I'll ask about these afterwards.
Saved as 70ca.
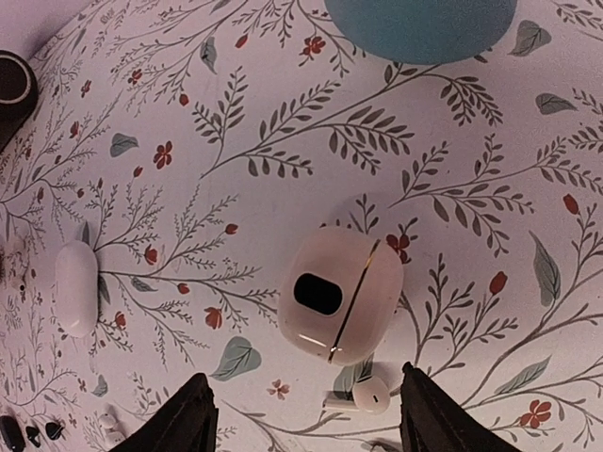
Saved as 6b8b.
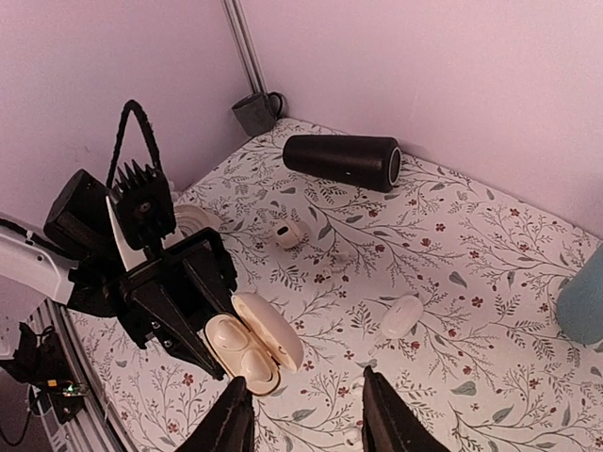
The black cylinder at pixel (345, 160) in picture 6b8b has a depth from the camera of 54 cm.
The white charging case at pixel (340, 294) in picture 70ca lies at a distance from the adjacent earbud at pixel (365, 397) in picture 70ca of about 5 cm.
